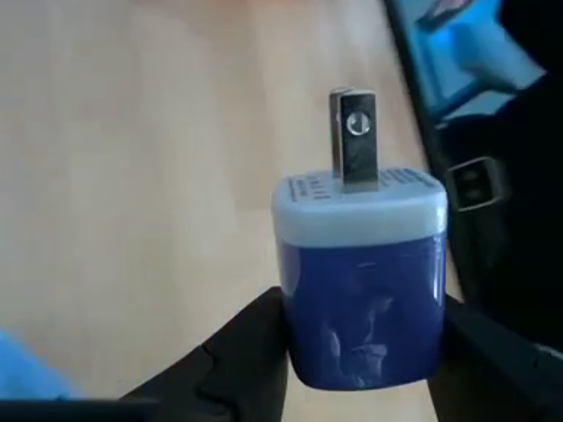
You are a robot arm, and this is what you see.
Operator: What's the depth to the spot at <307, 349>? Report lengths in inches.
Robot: 3.1 inches
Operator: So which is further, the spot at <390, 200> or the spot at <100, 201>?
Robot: the spot at <100, 201>
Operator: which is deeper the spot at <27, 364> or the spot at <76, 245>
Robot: the spot at <76, 245>
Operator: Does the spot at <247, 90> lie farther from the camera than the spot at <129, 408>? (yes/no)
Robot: yes
